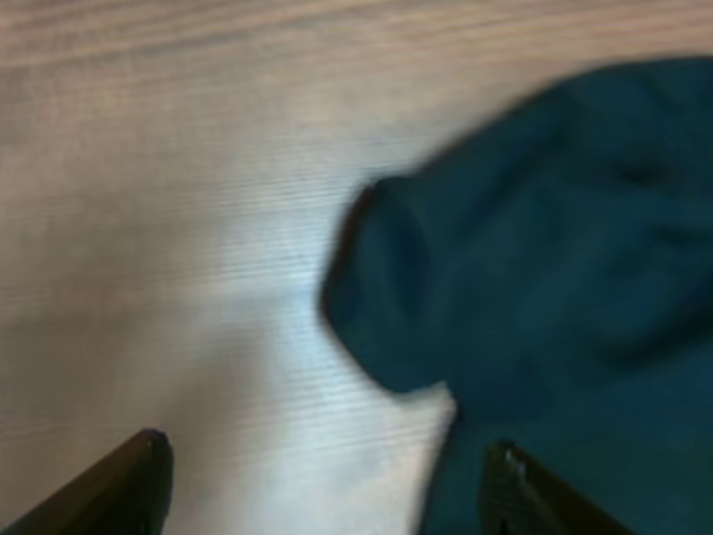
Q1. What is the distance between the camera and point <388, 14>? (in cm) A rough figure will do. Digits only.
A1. 30

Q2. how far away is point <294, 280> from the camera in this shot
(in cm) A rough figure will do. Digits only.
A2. 28

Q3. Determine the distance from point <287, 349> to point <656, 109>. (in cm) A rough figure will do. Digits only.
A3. 25

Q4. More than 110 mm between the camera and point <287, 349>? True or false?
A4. true

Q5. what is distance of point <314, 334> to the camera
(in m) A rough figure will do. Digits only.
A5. 0.28

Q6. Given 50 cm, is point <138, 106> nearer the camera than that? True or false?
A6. true

